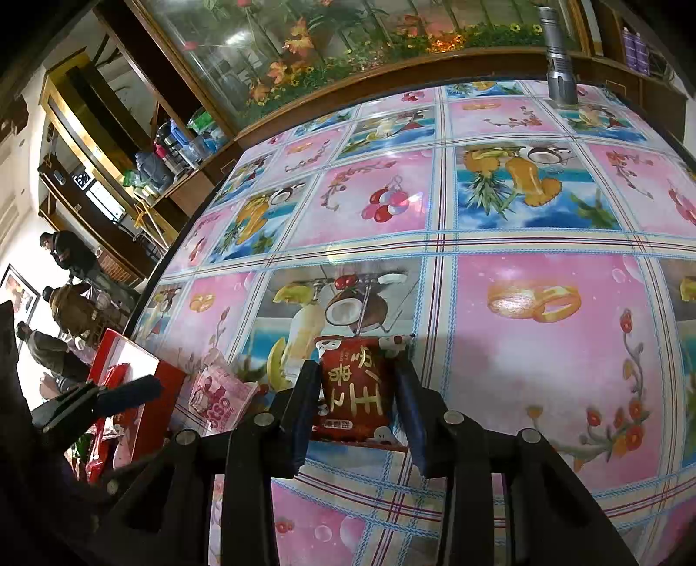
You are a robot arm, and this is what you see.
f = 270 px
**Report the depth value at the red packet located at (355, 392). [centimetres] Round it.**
Roughly 10 cm.

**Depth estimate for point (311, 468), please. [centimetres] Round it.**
I'd estimate 12 cm.

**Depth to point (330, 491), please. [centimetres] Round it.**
I'd say 11 cm.

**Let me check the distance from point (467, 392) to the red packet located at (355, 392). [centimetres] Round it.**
roughly 5 cm

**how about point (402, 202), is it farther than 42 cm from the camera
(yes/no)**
no

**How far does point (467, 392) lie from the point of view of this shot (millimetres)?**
It's roughly 110 mm from the lens.

